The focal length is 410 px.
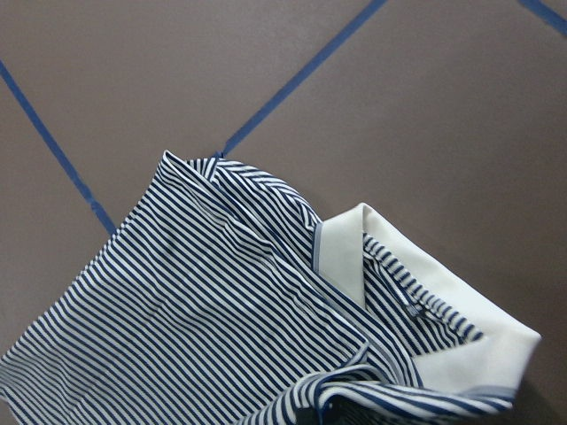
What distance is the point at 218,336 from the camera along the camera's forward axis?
32.4 centimetres

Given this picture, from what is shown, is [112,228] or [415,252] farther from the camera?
[112,228]

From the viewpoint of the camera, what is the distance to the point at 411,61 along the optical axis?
12.82 inches

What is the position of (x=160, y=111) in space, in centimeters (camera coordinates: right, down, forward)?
(-11.7, -9.4, 38.6)

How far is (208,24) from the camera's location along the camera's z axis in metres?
0.387

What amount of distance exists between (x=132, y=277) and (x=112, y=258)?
0.090ft

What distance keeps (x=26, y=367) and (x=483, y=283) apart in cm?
39.4

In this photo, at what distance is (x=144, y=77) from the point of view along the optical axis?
39.7 centimetres

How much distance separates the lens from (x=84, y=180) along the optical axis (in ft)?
1.301

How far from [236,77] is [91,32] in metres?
0.180

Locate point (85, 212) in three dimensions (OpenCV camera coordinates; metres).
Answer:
(-0.189, 0.001, 0.389)

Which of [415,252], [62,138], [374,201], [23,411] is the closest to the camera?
[415,252]

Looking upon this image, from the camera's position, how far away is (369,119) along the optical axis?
0.327 m

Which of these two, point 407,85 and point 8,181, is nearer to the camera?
point 407,85

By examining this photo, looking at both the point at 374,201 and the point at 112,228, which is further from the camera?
the point at 112,228

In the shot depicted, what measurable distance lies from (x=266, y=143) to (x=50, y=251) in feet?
0.773

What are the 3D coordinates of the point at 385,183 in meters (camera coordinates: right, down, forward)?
(0.078, -0.021, 0.315)

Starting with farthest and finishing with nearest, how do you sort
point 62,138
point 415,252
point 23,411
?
point 62,138 > point 23,411 > point 415,252

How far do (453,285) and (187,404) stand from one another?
221 mm

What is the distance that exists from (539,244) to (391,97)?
5.97 inches

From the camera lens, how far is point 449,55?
1.042ft

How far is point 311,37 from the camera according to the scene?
13.93 inches

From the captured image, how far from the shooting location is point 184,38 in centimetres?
39.2
